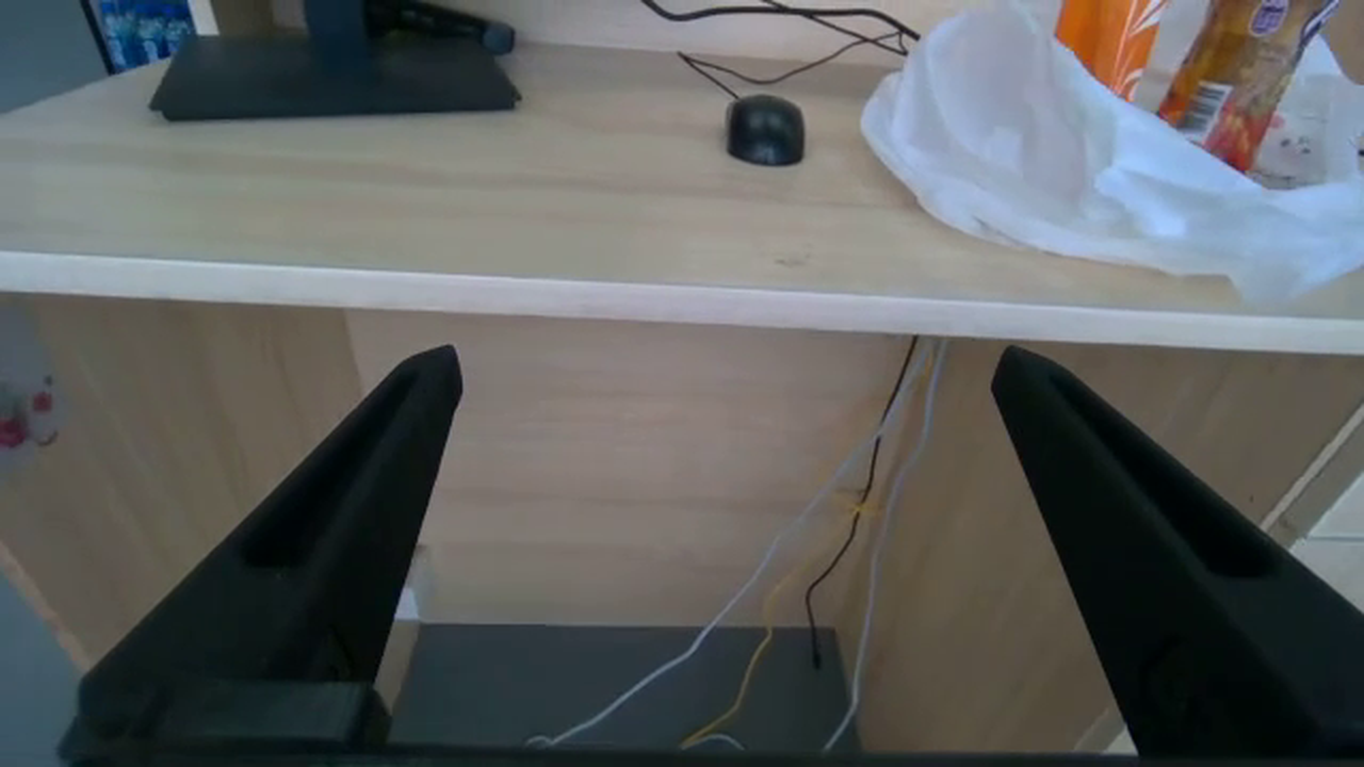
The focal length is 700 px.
**The black mouse at column 764, row 120 width?**
Just about 5.0 cm.

**Please tell me the depth of the black monitor stand at column 333, row 73 as seen from the camera.**
49.3 cm or so.

**What's the camera's distance to the white bag at column 1038, row 162?**
Depth: 33.7 cm.

